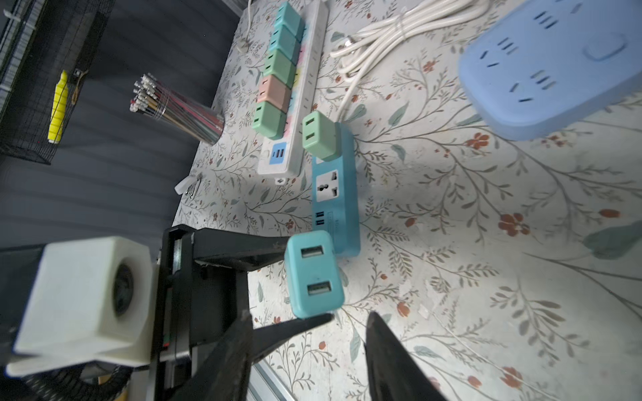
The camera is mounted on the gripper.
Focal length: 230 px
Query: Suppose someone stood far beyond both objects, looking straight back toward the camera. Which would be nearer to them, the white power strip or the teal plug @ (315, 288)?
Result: The white power strip
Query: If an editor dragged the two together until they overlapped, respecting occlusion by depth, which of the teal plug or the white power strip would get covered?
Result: The white power strip
